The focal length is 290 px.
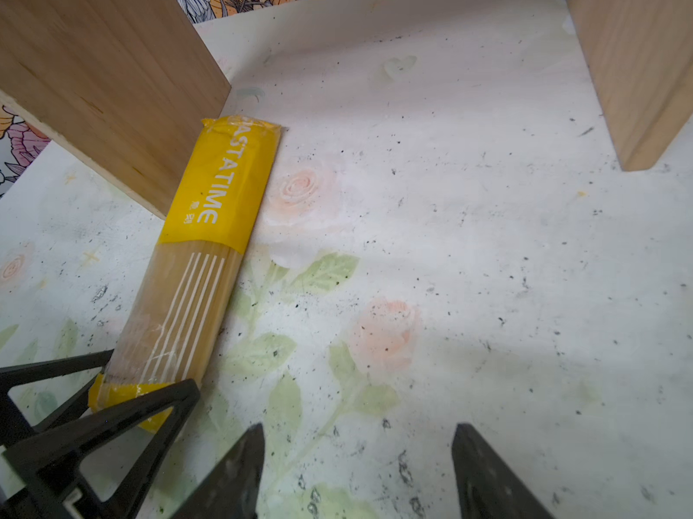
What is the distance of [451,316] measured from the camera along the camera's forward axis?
17.1 centimetres

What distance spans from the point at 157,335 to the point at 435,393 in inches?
7.08

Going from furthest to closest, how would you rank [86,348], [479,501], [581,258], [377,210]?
[86,348], [377,210], [581,258], [479,501]

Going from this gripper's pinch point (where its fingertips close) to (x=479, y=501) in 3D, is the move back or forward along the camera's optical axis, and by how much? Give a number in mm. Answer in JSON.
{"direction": "back", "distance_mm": 21}

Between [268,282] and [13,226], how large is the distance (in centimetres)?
44.3

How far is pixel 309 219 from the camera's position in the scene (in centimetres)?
24.5

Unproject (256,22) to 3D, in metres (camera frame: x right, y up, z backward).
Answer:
(-0.137, 0.338, -0.468)

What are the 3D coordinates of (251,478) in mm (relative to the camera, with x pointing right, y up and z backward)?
(-26, -56, -78)

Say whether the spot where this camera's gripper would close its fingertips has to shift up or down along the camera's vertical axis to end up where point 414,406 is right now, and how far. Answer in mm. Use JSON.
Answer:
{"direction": "down", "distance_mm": 21}

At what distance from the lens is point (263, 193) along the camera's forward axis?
27.8 cm

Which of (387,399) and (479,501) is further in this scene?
(387,399)

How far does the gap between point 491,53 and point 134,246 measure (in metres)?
0.385

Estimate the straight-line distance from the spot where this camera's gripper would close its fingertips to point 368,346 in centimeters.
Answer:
8.8

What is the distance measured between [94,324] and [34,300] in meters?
0.114

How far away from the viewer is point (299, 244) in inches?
9.29

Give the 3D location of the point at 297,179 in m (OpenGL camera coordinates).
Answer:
(-0.045, 0.067, -0.272)

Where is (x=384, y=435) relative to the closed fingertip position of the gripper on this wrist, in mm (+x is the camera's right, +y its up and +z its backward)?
(18, -35, -62)

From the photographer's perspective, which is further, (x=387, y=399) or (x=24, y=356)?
(x=24, y=356)

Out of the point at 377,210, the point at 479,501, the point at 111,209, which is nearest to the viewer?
the point at 479,501

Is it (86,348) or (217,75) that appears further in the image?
(217,75)

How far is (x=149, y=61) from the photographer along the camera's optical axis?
29.3 cm

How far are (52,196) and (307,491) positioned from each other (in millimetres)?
510

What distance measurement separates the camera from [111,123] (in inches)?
10.16

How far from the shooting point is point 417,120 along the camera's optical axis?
25.7cm

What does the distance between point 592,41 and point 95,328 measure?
464mm

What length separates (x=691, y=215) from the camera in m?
0.152

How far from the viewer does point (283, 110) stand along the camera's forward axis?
1.091 ft
